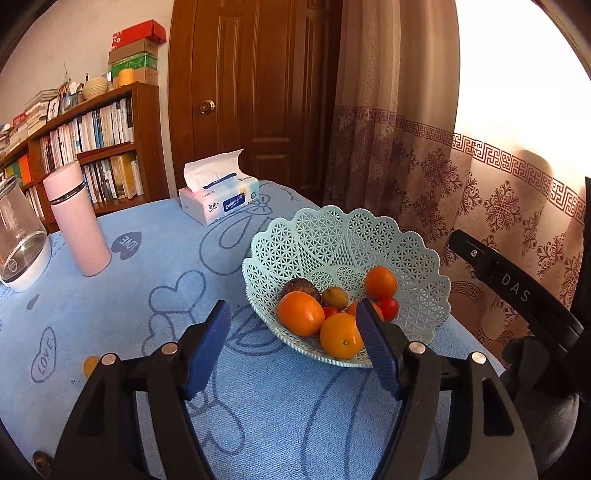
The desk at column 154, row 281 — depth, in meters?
The desk at column 154, row 281 sits about 0.248 meters away.
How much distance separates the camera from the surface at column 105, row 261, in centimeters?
Close to 25.9 centimeters.
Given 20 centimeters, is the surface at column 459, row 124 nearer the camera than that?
No
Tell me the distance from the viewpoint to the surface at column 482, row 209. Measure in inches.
The depth is 16.5 inches.
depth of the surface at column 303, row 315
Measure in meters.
Roughly 0.179 meters from the viewpoint.
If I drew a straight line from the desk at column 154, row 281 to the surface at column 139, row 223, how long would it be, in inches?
Around 7.2 inches.
